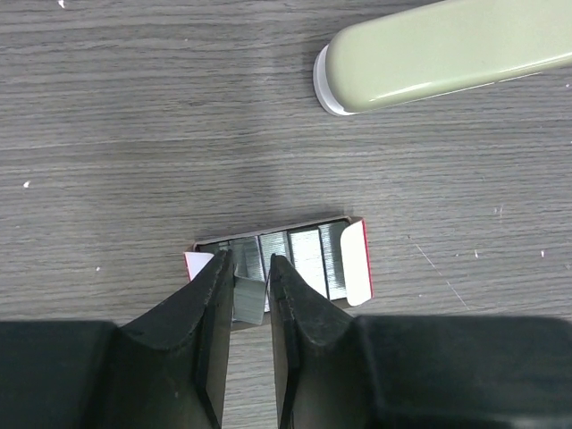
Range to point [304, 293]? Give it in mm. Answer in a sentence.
The camera is separated from point [304, 293] by 102 millimeters.
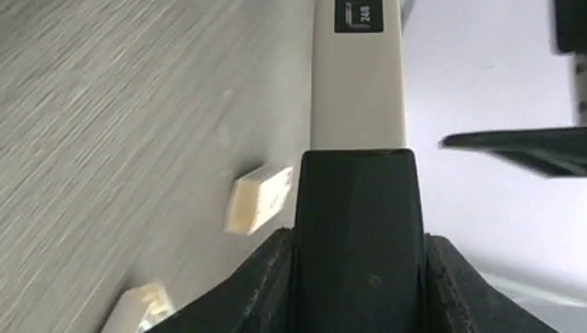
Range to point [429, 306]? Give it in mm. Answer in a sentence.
The camera is separated from point [429, 306] by 88 millimeters.
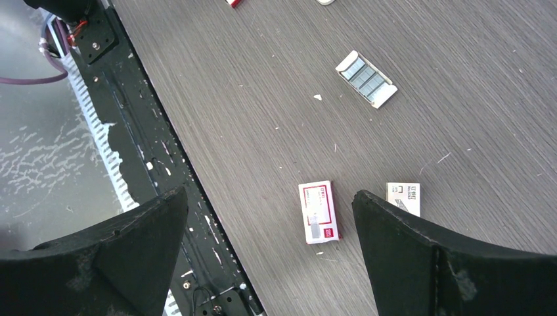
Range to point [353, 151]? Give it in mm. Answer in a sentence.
The camera is separated from point [353, 151] by 328 millimeters.
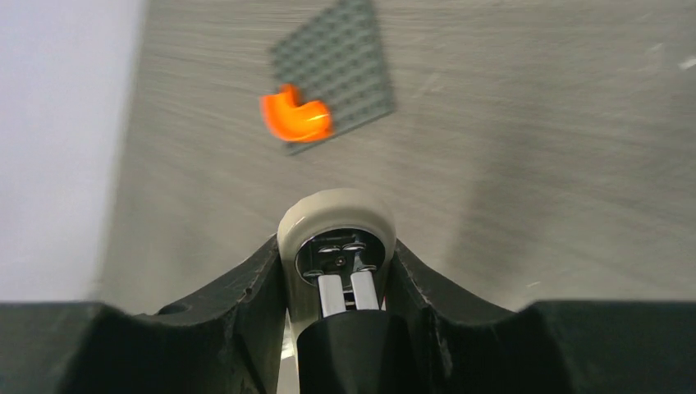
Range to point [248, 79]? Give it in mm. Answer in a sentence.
The camera is separated from point [248, 79] by 430 millimeters.
